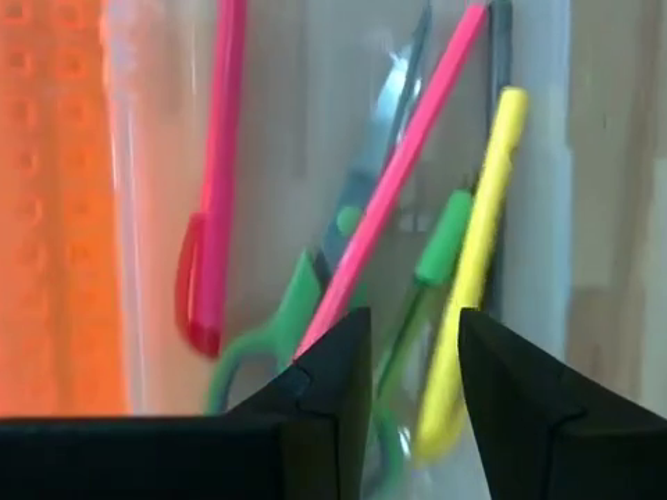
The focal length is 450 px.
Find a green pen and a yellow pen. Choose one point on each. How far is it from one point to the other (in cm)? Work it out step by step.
Green pen: at (437, 250), depth ≈ 15.6 cm
Yellow pen: at (478, 229), depth ≈ 15.4 cm
Offset across the image ≈ 1.6 cm
Depth offset = 15.6 - 15.4 = 0.2 cm
Total distance = √(offset across the image² + depth offset²) = √(1.6² + 0.2²) = 1.6 cm
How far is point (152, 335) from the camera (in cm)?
15.0
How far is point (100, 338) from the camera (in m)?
0.17
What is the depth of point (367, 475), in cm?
16.5
